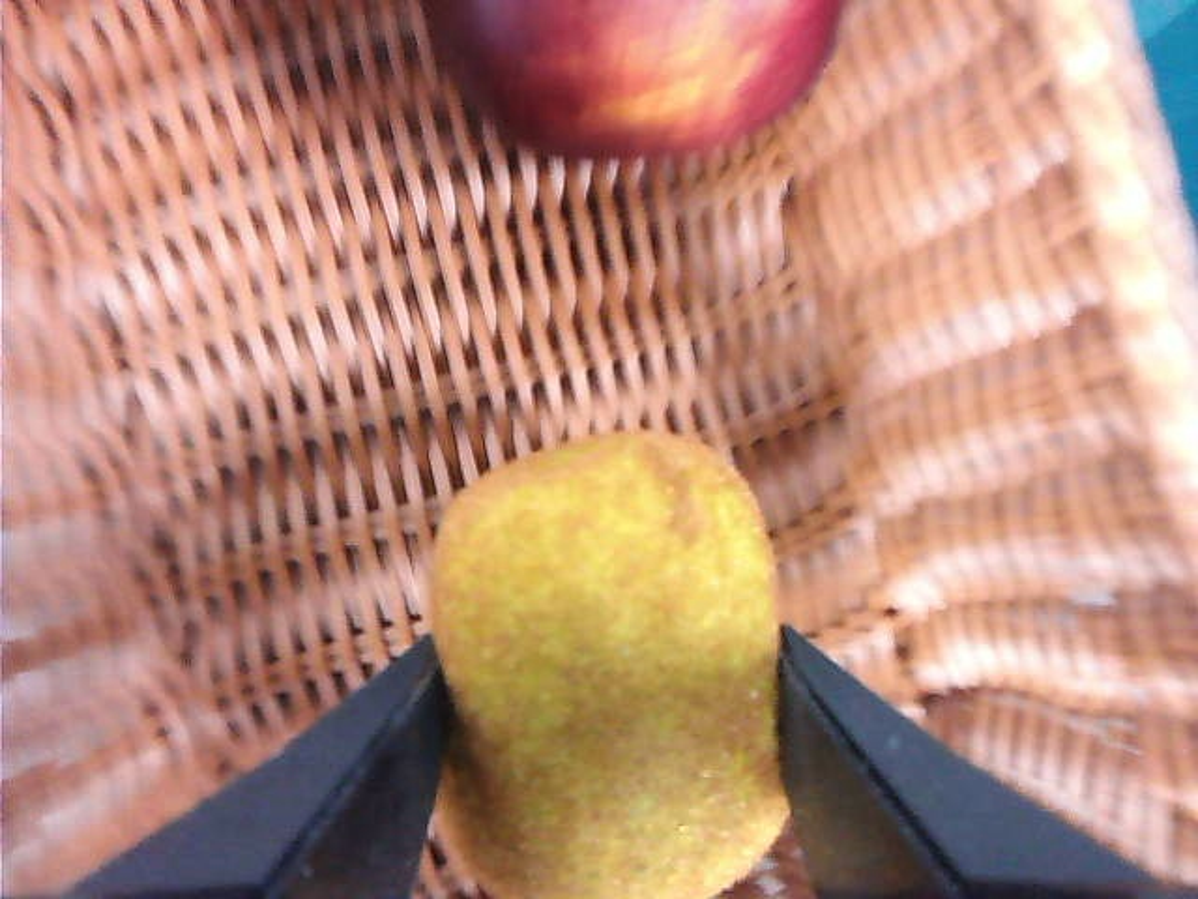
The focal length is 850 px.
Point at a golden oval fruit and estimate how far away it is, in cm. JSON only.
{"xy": [611, 656], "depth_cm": 10.5}
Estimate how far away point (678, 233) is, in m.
0.167
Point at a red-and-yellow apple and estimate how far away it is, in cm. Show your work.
Position in the image: (637, 66)
Edge pixels: (459, 78), (813, 78)
Span in pixels = 813 − 459 = 354 px
True span ≈ 5.4 cm
Distance from the camera = focal length × true span ÷ span in pixels = 850 × 5.4 ÷ 354 = 13.0 cm
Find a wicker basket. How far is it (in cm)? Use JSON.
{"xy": [244, 431], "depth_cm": 16.1}
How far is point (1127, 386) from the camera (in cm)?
11.7
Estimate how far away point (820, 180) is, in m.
0.158
